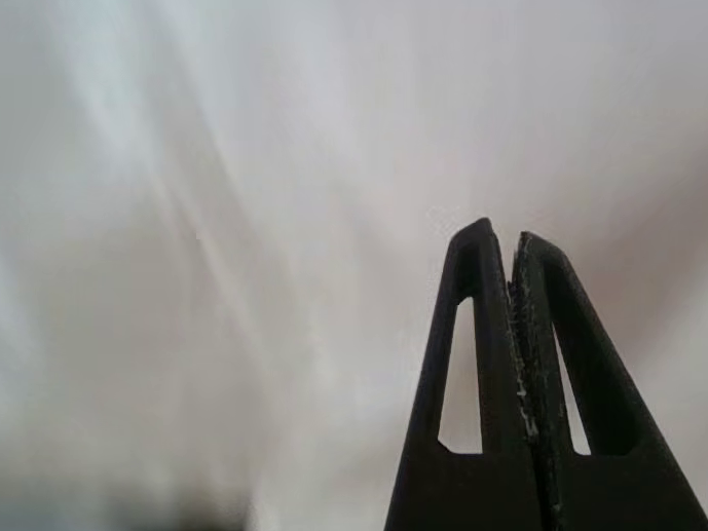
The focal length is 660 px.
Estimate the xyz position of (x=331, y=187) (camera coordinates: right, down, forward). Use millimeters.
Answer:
(-6, -23, 203)

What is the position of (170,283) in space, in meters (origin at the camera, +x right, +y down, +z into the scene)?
(-0.065, 0.007, 0.258)

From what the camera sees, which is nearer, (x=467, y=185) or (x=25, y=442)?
(x=467, y=185)

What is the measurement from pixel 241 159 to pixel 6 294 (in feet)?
0.35

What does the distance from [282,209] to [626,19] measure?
0.372ft

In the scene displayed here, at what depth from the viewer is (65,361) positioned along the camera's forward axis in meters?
0.27

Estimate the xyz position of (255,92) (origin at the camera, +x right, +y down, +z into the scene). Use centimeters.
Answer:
(-2.9, -5.2, 21.2)

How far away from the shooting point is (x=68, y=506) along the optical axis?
31.7 centimetres

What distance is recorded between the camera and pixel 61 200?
25.1 cm

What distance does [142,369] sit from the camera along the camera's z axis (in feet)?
0.89

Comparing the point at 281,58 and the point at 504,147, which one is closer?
the point at 504,147

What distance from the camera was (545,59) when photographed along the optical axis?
17.3 cm

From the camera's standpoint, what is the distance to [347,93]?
0.20 m

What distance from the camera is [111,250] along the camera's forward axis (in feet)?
0.83

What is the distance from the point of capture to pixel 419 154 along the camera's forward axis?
0.19 meters

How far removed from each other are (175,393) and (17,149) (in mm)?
102

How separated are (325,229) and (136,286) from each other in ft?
0.29

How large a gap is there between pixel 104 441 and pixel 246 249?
0.12 metres

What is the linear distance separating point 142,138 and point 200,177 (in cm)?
2.8

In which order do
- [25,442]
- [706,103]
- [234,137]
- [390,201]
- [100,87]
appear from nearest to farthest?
[706,103] < [390,201] < [234,137] < [100,87] < [25,442]

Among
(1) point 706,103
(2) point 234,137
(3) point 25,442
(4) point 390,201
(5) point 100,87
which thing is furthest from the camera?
(3) point 25,442

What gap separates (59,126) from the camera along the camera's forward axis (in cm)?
24.9
